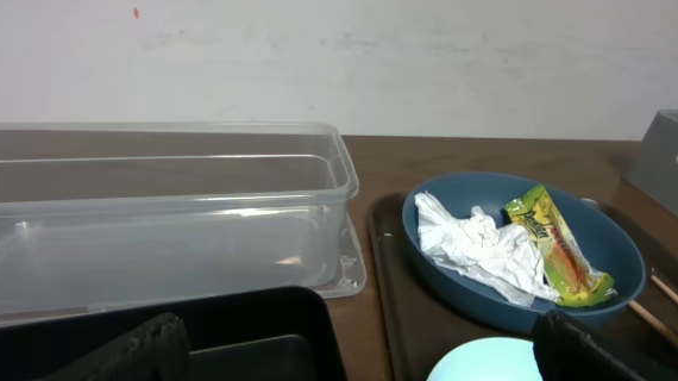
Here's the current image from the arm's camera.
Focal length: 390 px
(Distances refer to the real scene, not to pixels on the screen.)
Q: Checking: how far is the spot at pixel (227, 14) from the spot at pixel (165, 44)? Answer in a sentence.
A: The estimated distance from the spot at pixel (165, 44) to the spot at pixel (227, 14) is 3.7 inches.
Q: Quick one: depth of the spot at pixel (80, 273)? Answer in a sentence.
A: The distance from the camera to the spot at pixel (80, 273) is 11.3 inches.
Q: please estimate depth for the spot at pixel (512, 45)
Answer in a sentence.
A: From the lens, the spot at pixel (512, 45) is about 22.2 inches away.
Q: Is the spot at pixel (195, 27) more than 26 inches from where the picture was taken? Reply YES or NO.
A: NO
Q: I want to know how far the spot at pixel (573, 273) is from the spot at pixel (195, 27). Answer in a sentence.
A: Measured in 3D, the distance from the spot at pixel (573, 273) to the spot at pixel (195, 27) is 20.8 inches.
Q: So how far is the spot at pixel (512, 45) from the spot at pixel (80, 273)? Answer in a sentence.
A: The estimated distance from the spot at pixel (80, 273) to the spot at pixel (512, 45) is 23.3 inches.
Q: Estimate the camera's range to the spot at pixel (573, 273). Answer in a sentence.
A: The camera is separated from the spot at pixel (573, 273) by 12.6 inches.
